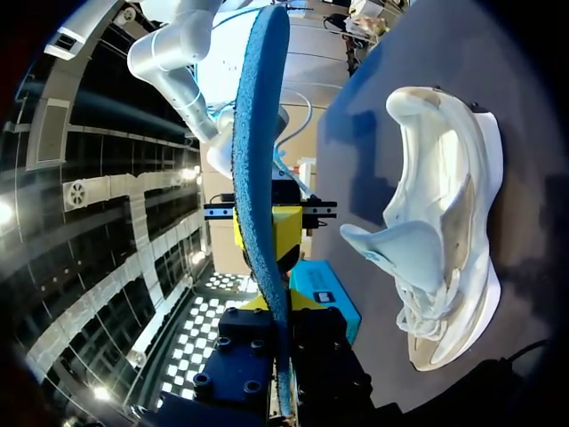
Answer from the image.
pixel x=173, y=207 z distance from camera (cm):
559
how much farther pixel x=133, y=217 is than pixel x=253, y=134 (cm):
383
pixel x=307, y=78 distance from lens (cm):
178
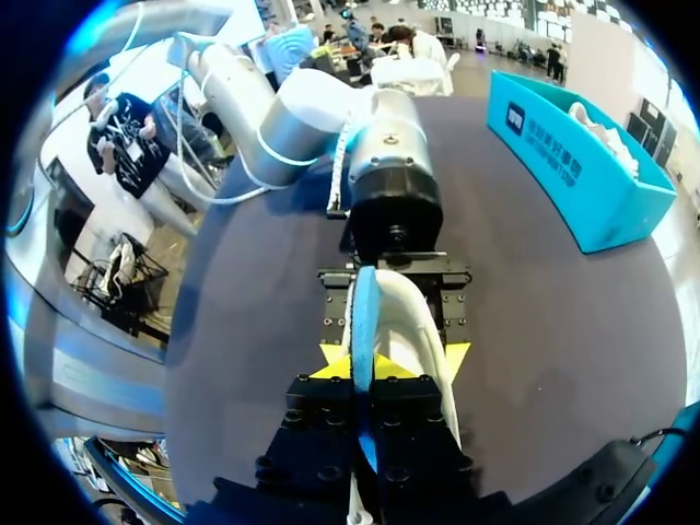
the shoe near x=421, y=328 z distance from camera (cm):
13
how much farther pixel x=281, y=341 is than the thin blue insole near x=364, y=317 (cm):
14
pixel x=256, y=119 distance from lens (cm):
23
